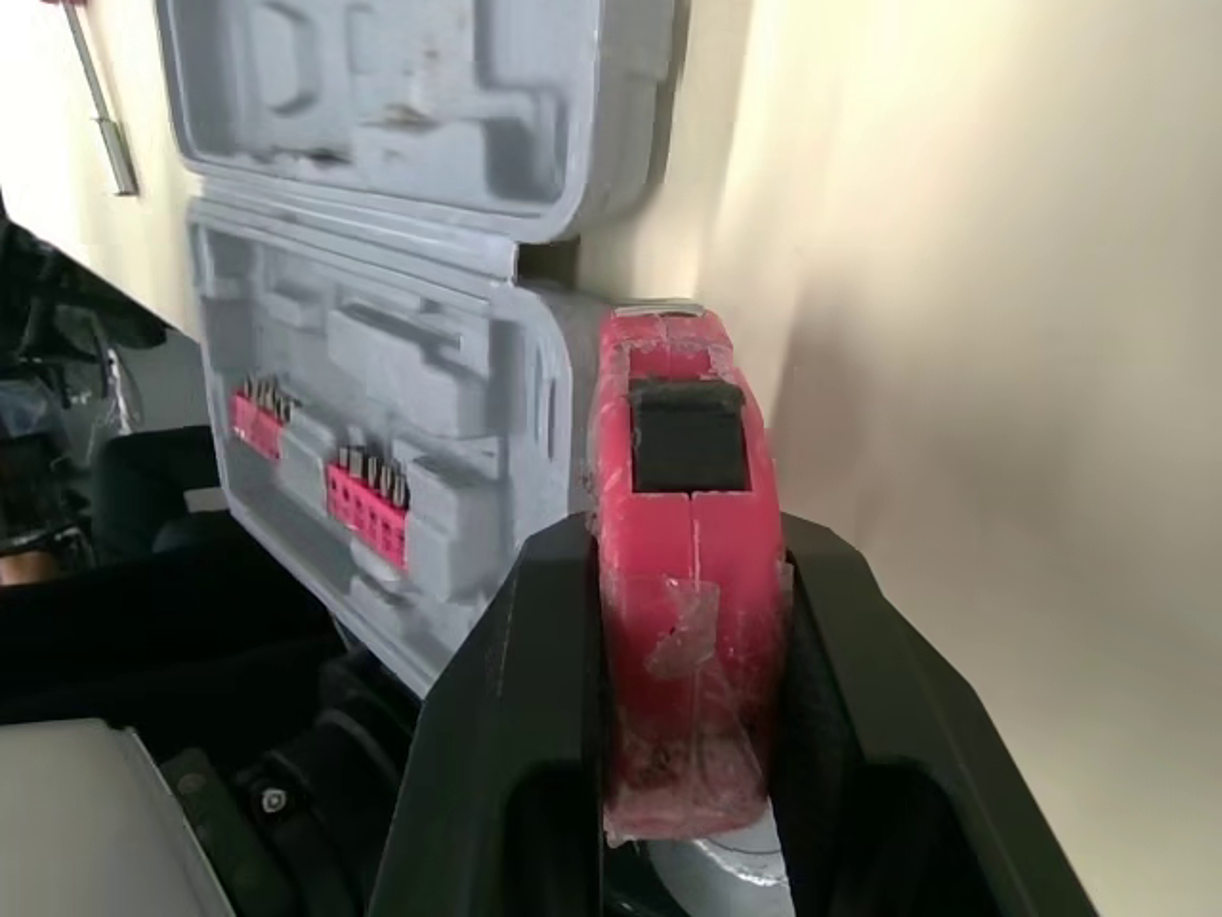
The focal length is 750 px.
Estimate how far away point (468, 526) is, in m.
0.184
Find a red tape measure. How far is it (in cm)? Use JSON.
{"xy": [684, 553], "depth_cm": 6.7}
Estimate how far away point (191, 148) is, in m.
0.230
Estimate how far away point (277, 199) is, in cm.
19.8
